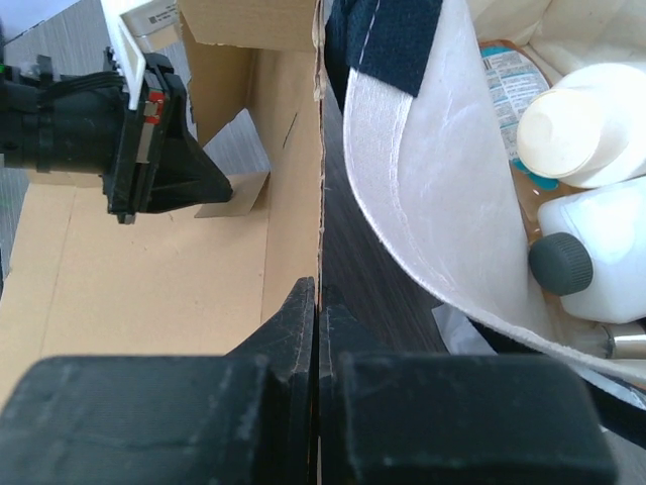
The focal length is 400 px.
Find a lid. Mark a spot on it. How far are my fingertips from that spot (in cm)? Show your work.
Where the fingertips would meet: pixel (317, 290), depth ~ 14.9 cm
Lid: pixel (559, 260), depth ~ 22.0 cm
Ahead = object depth - fingertip depth = 22.0 - 14.9 = 7.1 cm
Right of the fingertips ~ 13.5 cm
Down from the fingertips ~ -0.8 cm
Distance = sqrt(ahead**2 + right**2 + down**2) = sqrt(7.1**2 + 13.5**2 + (-0.8)**2) = 15.3 cm
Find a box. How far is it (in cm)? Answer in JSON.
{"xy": [178, 283], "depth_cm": 34.7}
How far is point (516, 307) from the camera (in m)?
0.211
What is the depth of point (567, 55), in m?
0.312
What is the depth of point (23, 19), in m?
0.569
